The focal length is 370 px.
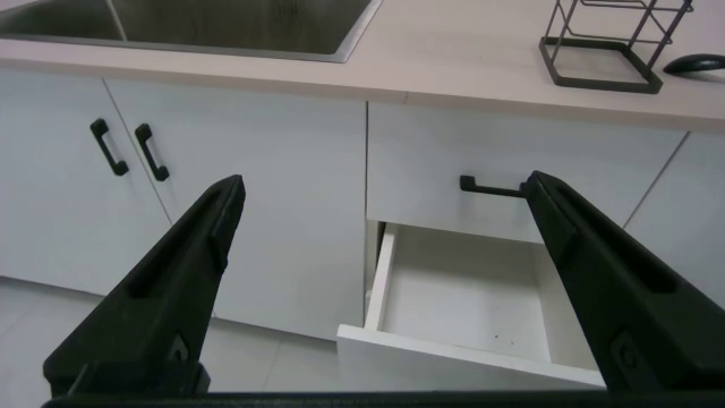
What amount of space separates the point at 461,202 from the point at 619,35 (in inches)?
16.14

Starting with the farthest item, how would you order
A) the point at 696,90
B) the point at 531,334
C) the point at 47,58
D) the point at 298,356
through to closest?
the point at 298,356, the point at 531,334, the point at 47,58, the point at 696,90

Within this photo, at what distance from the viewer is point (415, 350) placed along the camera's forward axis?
0.445 meters

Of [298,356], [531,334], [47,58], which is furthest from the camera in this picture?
[298,356]

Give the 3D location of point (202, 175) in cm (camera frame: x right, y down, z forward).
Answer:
(-26.4, -5.8, 61.1)

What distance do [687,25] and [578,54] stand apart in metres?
0.353

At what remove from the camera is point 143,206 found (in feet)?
2.282

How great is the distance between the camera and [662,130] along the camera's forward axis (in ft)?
1.388

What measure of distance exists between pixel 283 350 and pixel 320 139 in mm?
662

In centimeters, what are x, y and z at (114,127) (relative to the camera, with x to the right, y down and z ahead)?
(-39.1, -13.1, 58.3)

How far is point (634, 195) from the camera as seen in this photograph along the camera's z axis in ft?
1.596

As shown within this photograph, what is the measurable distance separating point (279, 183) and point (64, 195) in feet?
1.561

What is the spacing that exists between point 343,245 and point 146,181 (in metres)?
0.365

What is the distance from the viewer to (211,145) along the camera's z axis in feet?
1.852

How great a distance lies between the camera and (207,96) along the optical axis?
0.507 metres

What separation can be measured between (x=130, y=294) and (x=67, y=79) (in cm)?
63.2

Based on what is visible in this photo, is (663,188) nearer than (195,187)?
Yes

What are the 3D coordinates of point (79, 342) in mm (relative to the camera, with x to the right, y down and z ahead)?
(-53, 25, 69)

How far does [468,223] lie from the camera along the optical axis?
571 mm

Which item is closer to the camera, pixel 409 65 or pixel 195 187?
pixel 409 65

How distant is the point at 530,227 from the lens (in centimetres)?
55.2

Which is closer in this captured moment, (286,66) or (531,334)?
(286,66)

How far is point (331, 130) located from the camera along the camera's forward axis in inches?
19.95
